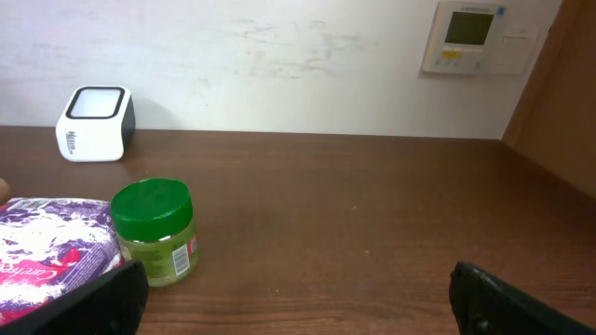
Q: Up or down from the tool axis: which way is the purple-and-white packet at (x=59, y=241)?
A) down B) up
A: A
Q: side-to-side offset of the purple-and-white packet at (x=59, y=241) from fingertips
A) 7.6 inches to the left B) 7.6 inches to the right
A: A
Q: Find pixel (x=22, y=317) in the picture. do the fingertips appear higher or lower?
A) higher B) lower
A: A
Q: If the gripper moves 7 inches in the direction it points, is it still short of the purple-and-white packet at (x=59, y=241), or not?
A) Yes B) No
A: B
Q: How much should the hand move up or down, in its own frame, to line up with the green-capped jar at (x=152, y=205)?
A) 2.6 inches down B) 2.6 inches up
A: A
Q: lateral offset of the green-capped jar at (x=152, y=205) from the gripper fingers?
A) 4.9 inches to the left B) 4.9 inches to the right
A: A
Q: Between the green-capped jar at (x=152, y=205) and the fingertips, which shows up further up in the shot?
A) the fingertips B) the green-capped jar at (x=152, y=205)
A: B
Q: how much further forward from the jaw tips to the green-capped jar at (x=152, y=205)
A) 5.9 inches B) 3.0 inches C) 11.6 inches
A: A
